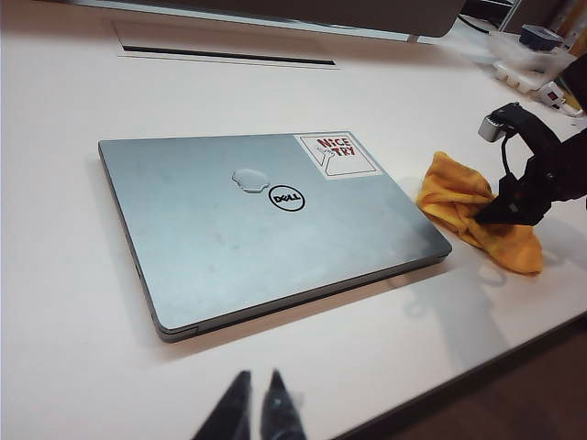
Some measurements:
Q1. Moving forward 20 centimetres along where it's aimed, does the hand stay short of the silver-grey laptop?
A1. Yep.

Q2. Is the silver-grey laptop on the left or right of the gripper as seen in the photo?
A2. Left.

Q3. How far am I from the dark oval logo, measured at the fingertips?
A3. 35.4 centimetres.

